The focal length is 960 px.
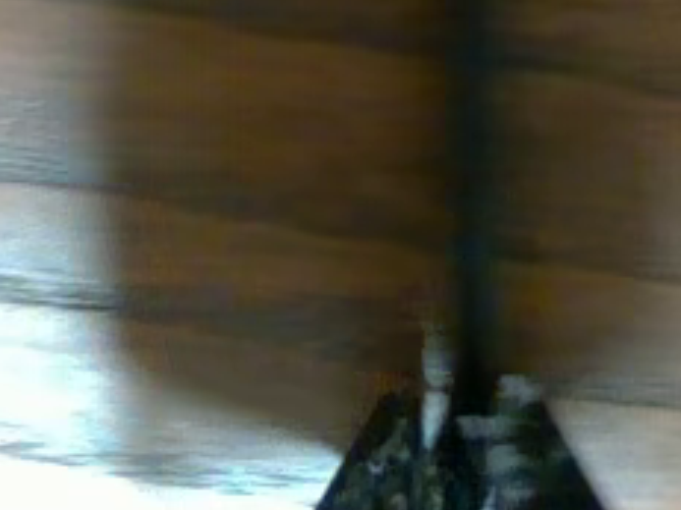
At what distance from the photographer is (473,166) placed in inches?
3.53

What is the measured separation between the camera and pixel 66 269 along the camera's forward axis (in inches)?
3.75

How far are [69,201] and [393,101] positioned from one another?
32 mm

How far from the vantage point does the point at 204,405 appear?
0.10 meters

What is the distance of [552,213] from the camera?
0.09m

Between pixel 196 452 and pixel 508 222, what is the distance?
4.0 centimetres

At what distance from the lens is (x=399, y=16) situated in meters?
0.09

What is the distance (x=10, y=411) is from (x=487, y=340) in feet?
0.16

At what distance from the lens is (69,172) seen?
9.2 centimetres

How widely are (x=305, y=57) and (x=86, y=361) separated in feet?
0.12

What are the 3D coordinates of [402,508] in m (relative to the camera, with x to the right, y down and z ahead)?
(0.006, 0.021, 0.083)

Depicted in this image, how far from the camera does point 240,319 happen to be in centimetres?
9.6

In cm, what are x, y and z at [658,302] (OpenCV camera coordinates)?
(3.2, 0.5, 9.4)

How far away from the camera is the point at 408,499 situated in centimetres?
8.5

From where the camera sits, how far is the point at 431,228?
3.63 inches

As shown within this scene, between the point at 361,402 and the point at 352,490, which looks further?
the point at 361,402

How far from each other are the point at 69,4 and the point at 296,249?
0.03 m

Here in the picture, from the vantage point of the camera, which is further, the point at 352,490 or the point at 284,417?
the point at 284,417

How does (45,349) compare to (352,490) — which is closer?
(352,490)

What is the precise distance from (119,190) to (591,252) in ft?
0.15

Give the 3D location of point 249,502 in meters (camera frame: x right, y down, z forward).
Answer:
(-0.009, 0.025, 0.104)
